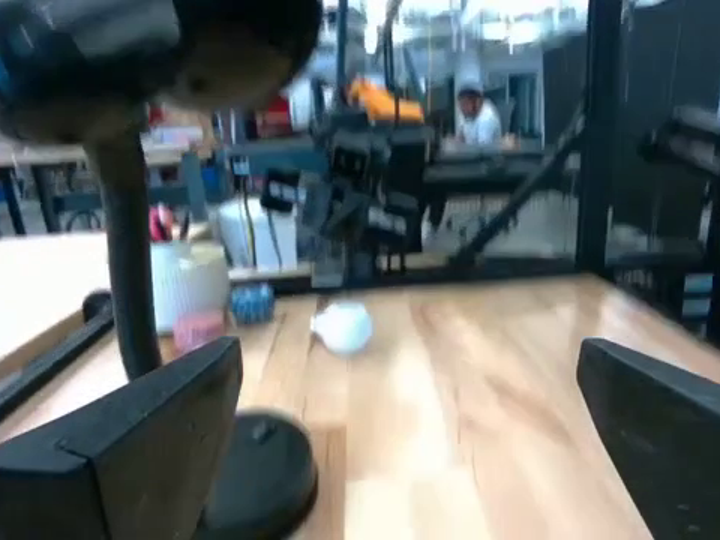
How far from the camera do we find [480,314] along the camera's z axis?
0.666 meters

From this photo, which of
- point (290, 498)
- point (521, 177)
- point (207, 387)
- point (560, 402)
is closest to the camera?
point (207, 387)

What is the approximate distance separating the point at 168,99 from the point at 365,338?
1.304ft

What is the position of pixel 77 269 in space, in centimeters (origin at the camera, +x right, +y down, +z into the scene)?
(-62.7, -0.1, 108.0)

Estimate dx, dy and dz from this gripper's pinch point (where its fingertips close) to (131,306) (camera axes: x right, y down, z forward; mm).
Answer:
(-135, 0, 153)

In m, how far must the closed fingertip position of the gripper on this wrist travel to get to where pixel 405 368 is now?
0.434

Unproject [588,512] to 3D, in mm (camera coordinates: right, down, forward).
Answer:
(153, 162, 318)

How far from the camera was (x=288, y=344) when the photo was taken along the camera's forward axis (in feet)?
2.014

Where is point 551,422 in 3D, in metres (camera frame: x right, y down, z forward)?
(0.166, 0.132, 0.416)

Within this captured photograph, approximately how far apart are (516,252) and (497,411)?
45.6cm

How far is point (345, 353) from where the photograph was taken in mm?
578

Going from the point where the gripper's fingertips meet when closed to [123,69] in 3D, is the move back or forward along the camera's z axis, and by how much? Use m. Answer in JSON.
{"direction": "forward", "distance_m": 0.079}

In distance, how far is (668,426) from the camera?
0.255ft

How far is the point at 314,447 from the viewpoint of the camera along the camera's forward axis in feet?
1.344

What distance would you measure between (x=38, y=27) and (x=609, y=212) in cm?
77.3

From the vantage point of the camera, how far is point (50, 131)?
0.572ft

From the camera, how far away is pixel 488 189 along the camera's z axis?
1.072 metres

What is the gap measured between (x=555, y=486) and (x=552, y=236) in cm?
57.0

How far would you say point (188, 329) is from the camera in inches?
23.53

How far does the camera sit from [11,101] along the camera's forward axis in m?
0.165

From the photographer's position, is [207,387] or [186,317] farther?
[186,317]

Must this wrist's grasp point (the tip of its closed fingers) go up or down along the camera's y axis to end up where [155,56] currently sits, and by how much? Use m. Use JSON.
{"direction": "up", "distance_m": 0.109}

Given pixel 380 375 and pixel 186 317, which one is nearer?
pixel 380 375

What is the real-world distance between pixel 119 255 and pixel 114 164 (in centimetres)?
5.4

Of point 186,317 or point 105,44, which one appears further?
point 186,317

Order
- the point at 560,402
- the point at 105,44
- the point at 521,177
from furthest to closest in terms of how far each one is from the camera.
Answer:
the point at 521,177
the point at 560,402
the point at 105,44

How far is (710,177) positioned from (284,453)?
699 mm
